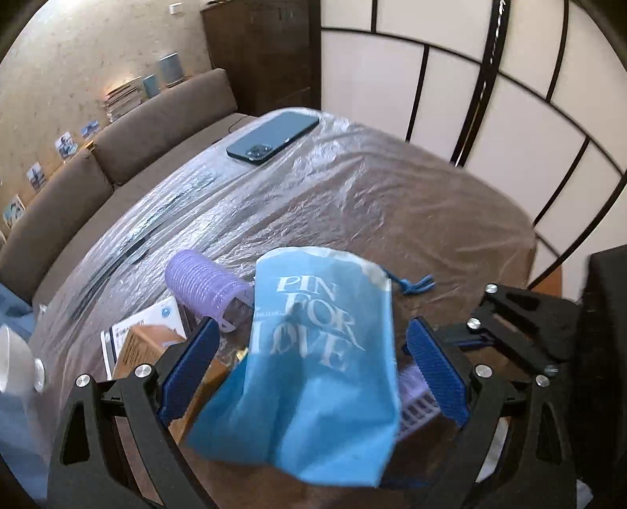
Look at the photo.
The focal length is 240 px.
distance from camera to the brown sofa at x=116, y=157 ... 99.5 centimeters
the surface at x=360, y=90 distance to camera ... 93.8 centimeters
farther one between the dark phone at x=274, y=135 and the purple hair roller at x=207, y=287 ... The dark phone
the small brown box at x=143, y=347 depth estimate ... 11.9 centimeters
